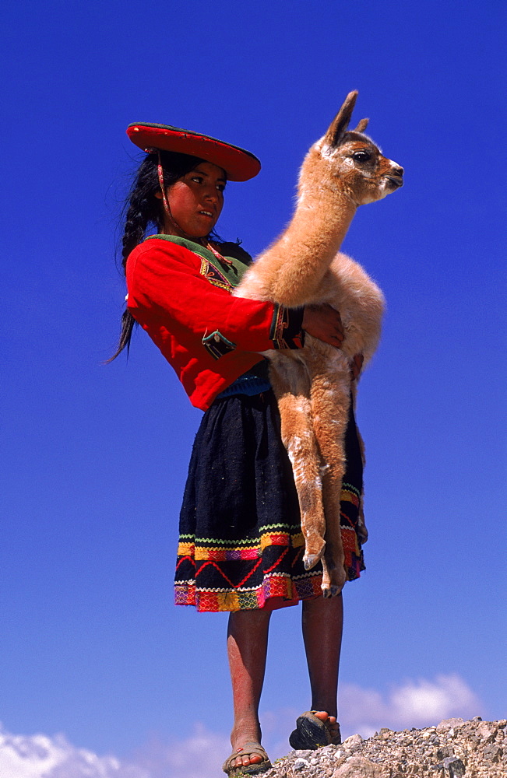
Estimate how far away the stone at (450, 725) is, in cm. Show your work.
Endpoints: (436, 729), (463, 720)
Actual span ≈ 13.6 cm
Span in the image = √((463 − 436)² + (729 − 720)²) = 28 px
Focal length ≈ 930 px
Depth = focal length × actual span ÷ span in the image = 930 × 13.6 ÷ 28 = 451.7 cm
